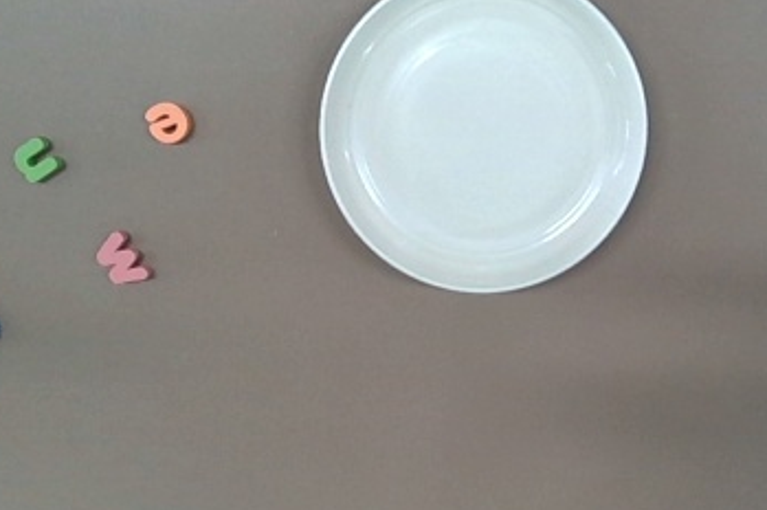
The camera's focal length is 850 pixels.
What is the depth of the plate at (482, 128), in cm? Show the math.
Actual size ≈ 19.8 cm
Opposite edges: (319, 128), (645, 128)
Apparent size = 645 - 319 = 326 px
Distance from the camera = focal length * actual size / apparent size = 850 * 19.8 / 326 = 51.6 cm
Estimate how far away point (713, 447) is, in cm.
58.4
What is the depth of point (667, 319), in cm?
56.6
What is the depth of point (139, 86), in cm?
54.0
